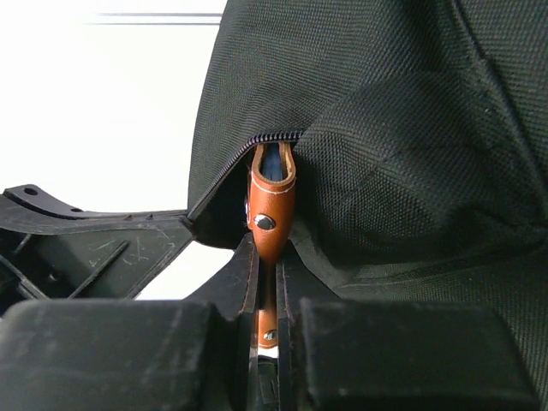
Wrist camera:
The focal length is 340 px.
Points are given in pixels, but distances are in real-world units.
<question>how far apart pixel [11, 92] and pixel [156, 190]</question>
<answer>roughly 37.5 cm</answer>
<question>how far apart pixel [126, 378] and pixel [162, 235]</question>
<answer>roughly 15.6 cm</answer>
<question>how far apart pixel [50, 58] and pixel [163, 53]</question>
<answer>roughly 24.7 cm</answer>
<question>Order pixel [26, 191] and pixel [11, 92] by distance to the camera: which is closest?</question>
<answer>pixel [26, 191]</answer>
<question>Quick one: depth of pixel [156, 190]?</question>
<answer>roughly 77.2 cm</answer>
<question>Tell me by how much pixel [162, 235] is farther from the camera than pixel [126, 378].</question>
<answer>roughly 14.9 cm</answer>
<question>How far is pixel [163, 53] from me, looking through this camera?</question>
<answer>roughly 79.3 cm</answer>
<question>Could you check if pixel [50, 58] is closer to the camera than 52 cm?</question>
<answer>no</answer>
